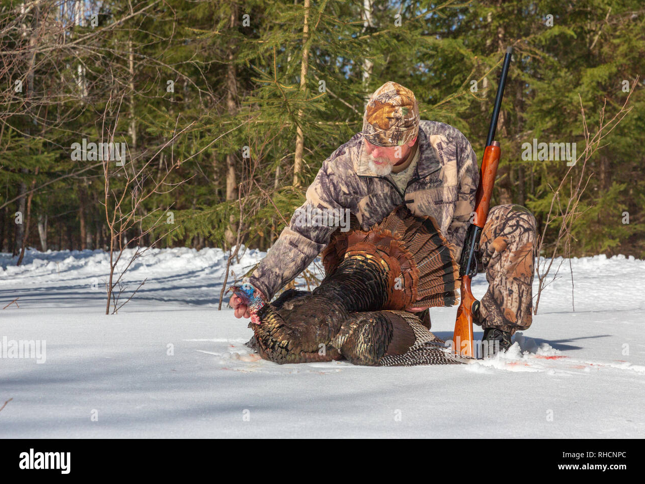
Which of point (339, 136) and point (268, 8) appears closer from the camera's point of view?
point (339, 136)

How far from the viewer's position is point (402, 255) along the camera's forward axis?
10.0ft

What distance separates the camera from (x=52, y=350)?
269 cm

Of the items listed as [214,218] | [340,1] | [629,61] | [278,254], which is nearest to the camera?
[278,254]

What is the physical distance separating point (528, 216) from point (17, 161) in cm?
1104

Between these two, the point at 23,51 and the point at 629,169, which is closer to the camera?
the point at 23,51

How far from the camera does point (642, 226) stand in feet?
51.8

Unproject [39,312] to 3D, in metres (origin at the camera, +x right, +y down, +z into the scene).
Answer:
(-2.18, 0.54, 4.36)

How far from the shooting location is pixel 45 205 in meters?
17.1

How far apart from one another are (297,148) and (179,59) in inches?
310

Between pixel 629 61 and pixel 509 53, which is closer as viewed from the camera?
pixel 509 53

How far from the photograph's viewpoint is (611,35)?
15.2 metres

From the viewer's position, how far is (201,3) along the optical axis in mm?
12642

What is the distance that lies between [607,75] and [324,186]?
44.5ft

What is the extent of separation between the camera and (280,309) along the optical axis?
9.05ft

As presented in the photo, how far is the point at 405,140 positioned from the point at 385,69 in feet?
45.0

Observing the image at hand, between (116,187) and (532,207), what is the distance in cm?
1184

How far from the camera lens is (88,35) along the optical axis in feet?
19.5

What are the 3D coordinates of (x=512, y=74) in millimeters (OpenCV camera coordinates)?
(4470, -3951, 13358)

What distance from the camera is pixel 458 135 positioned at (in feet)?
9.78

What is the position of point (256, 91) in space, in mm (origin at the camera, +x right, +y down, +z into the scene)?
(-852, -1949, 7344)

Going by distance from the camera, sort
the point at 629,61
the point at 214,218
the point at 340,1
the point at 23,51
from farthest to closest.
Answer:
the point at 629,61, the point at 214,218, the point at 340,1, the point at 23,51

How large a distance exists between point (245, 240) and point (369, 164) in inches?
546
